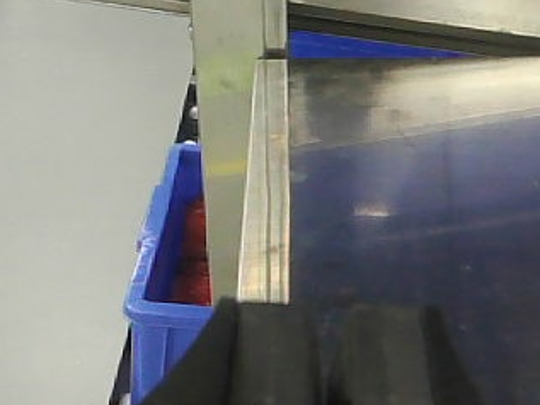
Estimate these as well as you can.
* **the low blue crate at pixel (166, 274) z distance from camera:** 85.8 centimetres
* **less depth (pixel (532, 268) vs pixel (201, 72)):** pixel (532, 268)
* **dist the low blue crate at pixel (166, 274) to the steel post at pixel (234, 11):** 37.2 centimetres
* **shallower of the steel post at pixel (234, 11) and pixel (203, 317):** the steel post at pixel (234, 11)
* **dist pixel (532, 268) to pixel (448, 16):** 26.9 centimetres
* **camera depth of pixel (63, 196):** 192.1 centimetres
